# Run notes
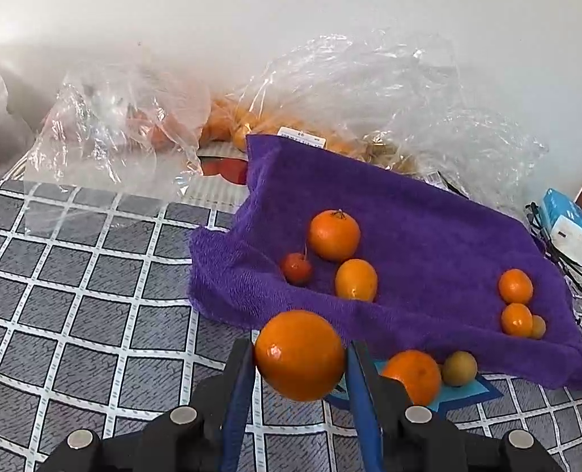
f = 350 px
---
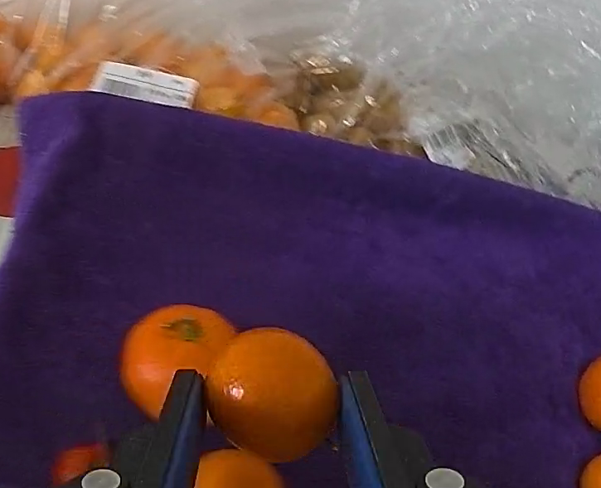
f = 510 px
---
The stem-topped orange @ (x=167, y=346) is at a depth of 15.1cm.
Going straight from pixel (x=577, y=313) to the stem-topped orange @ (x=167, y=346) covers 22.8cm.
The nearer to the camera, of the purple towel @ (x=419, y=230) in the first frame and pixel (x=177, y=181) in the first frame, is pixel (x=177, y=181) in the first frame.
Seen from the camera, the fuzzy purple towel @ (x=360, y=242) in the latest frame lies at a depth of 25.1cm.
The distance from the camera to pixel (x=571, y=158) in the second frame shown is 36.0cm.
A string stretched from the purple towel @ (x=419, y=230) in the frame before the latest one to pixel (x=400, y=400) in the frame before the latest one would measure 30.1cm.
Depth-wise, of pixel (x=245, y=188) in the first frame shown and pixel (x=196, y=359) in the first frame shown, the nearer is pixel (x=196, y=359) in the first frame shown.
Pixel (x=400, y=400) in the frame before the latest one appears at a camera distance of 7.9cm.
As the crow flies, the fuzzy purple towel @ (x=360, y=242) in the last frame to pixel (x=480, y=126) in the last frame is 11.3cm.
